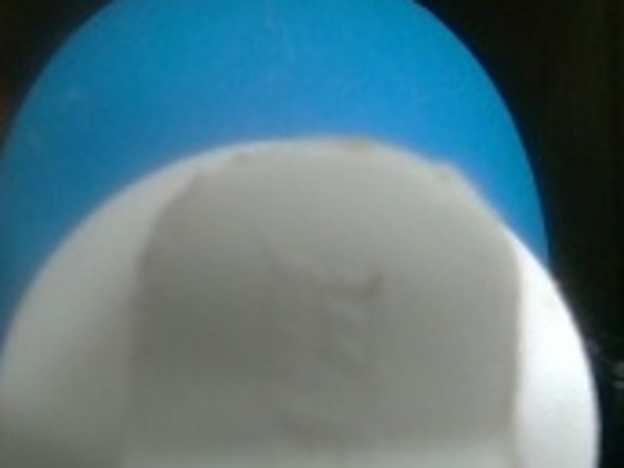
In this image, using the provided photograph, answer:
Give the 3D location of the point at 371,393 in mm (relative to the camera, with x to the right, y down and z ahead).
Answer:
(4, 12, 58)

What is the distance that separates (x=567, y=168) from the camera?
4.29 inches

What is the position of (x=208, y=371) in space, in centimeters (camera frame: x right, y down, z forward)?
(-0.7, 1.0, 5.6)

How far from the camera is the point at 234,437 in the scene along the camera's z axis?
56mm

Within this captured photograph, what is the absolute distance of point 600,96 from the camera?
0.107 meters

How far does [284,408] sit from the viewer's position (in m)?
0.057

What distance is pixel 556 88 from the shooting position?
117 millimetres

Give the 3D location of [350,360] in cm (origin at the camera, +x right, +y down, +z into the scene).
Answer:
(0.2, 0.9, 5.8)

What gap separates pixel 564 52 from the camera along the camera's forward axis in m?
0.114

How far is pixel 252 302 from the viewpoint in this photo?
5.6cm

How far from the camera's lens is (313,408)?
5.7cm

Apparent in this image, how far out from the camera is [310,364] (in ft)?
0.187
